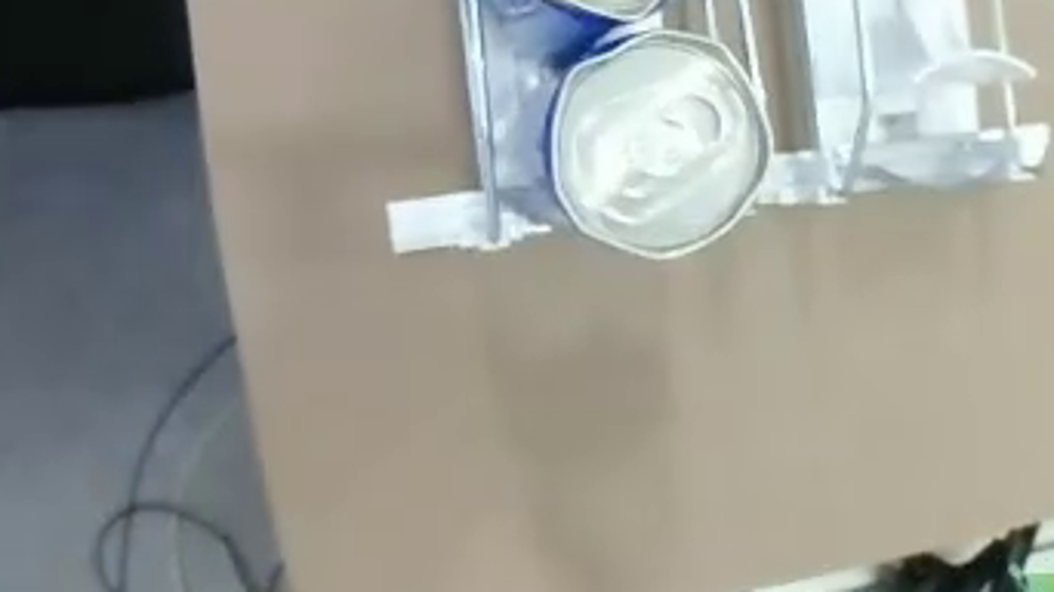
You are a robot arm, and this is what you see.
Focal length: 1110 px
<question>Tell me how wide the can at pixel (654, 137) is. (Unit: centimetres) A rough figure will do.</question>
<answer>Probably around 5 cm.</answer>
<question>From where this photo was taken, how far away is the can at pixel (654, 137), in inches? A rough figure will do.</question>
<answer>The depth is 10 in.</answer>
